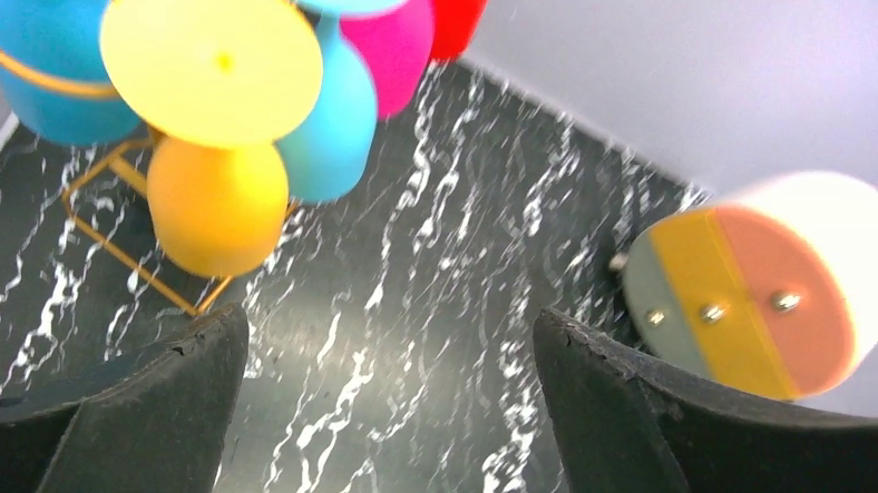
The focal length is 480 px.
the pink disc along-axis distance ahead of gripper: 21.9 cm
